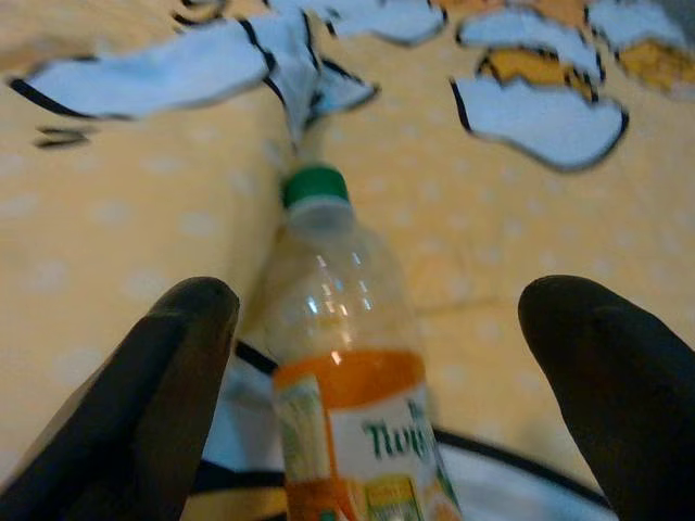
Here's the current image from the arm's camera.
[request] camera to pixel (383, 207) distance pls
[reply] 9.7 inches.
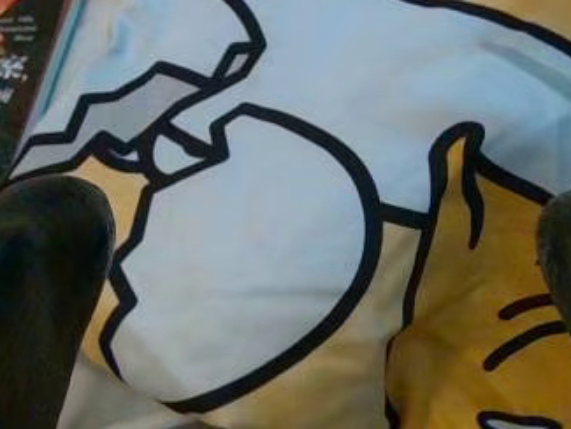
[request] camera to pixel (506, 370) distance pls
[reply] 11.8 inches.
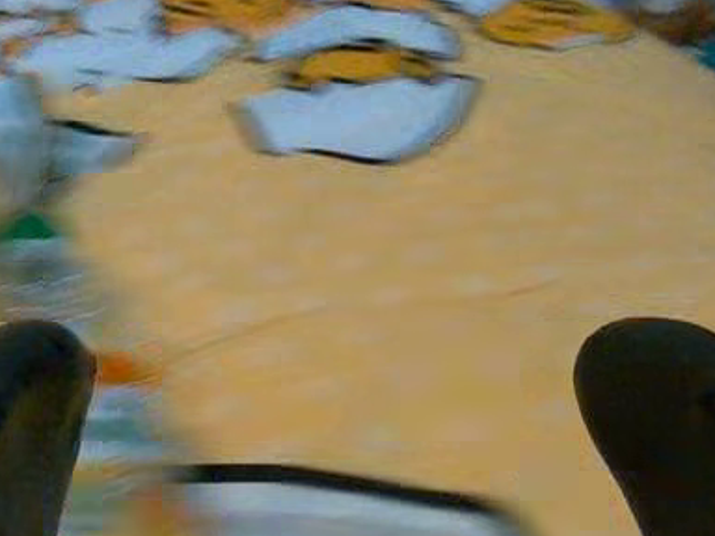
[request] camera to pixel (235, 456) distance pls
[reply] 9.4 inches.
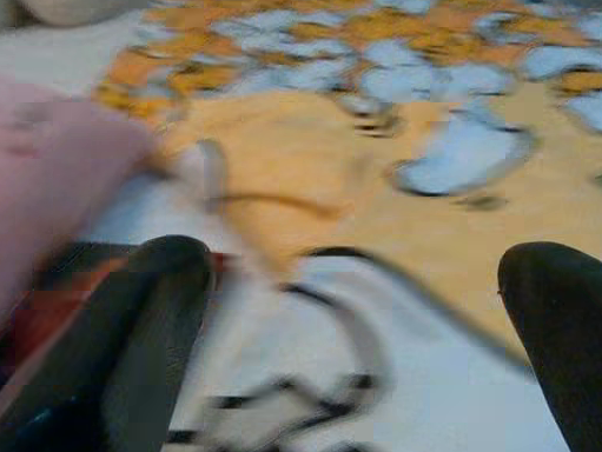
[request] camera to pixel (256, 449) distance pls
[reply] 8.7 inches.
